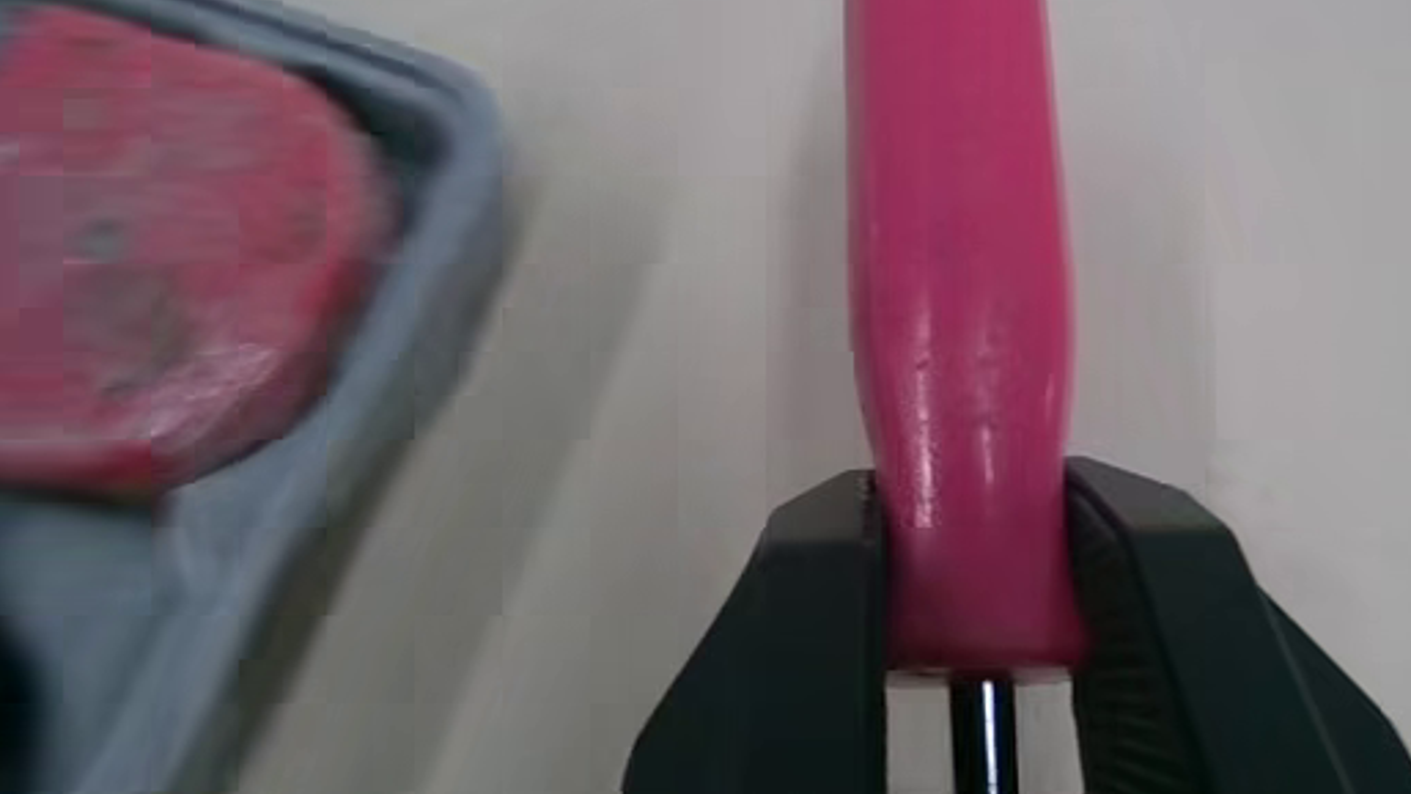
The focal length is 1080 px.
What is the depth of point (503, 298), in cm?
15.2
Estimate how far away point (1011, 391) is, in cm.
9.3
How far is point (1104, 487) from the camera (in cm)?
9.0
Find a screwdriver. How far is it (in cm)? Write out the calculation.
Position in the image: (951, 204)
Endpoints: (874, 447), (1063, 438)
Apparent size = √((1063 − 874)² + (447 − 438)²) = 189 px
Actual size ≈ 1.7 cm
Depth = focal length × actual size ÷ apparent size = 1080 × 1.7 ÷ 189 = 9.7 cm
